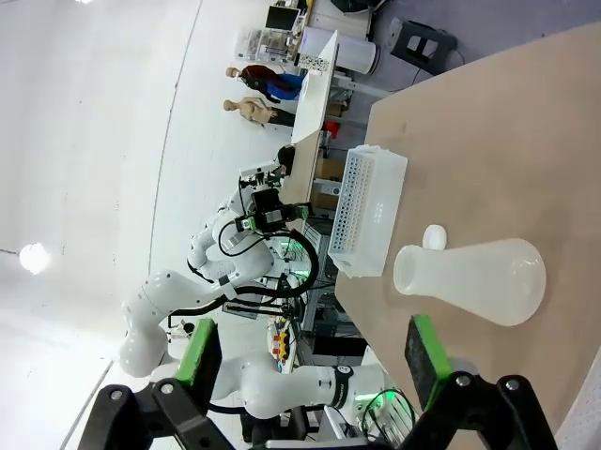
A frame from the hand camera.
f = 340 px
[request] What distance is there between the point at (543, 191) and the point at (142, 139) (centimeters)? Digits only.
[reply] 427.3
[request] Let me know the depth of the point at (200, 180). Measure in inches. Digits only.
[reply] 159.0
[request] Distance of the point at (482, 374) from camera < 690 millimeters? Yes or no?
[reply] yes
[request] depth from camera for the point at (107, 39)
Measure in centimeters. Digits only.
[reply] 339.5
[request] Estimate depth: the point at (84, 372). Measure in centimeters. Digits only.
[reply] 310.6
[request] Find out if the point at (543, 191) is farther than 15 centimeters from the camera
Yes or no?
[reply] yes
